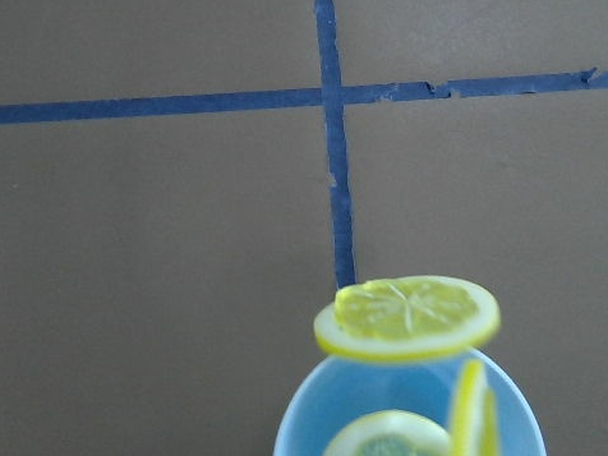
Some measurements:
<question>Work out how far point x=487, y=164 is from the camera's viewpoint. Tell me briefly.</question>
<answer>Roughly 27.5cm.</answer>
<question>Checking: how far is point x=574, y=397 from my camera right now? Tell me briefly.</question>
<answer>Looks like 24.7cm.</answer>
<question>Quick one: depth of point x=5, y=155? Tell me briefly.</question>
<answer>Somewhere near 28.7cm.</answer>
